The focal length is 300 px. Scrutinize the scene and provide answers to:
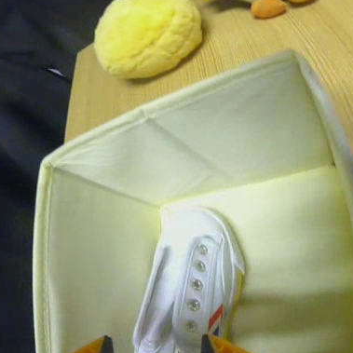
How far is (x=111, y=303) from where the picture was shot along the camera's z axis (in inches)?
8.47

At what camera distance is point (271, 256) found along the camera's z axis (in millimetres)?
255

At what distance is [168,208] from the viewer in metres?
0.318

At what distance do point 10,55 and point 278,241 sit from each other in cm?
87.4

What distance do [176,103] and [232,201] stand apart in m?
0.162

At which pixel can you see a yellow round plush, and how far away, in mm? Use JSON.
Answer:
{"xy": [148, 31], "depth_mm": 344}

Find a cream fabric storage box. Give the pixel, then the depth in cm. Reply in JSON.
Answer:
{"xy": [197, 122], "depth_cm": 17.5}

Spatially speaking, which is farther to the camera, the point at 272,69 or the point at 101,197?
the point at 101,197

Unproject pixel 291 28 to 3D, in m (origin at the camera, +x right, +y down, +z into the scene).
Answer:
(0.155, -0.230, 0.341)

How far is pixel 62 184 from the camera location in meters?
0.209

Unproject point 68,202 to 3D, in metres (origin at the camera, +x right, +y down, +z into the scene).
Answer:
(-0.077, 0.020, 0.209)

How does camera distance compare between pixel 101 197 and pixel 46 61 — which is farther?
pixel 46 61

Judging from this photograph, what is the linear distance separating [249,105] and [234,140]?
0.143 feet

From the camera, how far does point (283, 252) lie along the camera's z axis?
0.250m

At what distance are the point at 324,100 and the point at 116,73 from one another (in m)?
0.341

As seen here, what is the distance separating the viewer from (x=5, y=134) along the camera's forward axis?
0.774m

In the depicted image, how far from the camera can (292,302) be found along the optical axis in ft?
0.754

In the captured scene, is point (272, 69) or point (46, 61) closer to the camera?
point (272, 69)

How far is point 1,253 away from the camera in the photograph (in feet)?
2.211
